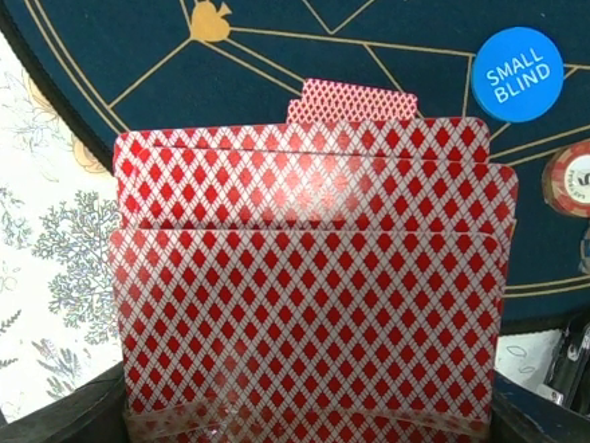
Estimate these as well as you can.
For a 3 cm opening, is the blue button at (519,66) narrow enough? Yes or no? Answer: no
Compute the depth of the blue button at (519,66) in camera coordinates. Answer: Approximately 31.3 cm.
